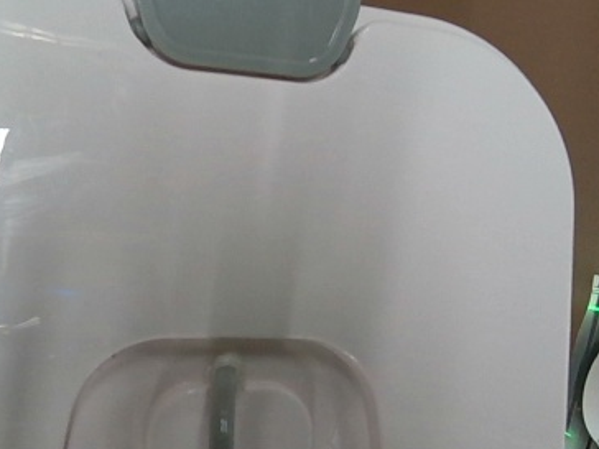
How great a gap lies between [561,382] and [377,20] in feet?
0.402

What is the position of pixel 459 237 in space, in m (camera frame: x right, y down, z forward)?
(0.049, 0.004, 0.198)

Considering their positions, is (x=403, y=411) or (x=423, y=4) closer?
(x=403, y=411)

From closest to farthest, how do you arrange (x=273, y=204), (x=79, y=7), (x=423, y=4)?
(x=79, y=7) → (x=273, y=204) → (x=423, y=4)

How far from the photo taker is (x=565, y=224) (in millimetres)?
200

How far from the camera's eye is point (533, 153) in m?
0.200

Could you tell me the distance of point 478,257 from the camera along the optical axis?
0.651ft

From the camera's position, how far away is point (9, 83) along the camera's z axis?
167 mm

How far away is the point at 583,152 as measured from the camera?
2.111 feet

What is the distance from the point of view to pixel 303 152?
191 mm

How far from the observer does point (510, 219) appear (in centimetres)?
19.9

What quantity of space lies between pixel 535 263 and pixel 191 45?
4.73 inches

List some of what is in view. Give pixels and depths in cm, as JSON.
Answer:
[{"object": "lid", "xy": [60, 142], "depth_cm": 17.4}]

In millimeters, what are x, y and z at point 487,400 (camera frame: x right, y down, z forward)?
(58, 55, 197)

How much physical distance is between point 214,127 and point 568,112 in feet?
1.744

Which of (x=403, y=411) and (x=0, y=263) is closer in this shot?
(x=0, y=263)

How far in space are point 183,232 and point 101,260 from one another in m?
0.025

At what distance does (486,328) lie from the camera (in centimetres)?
19.8
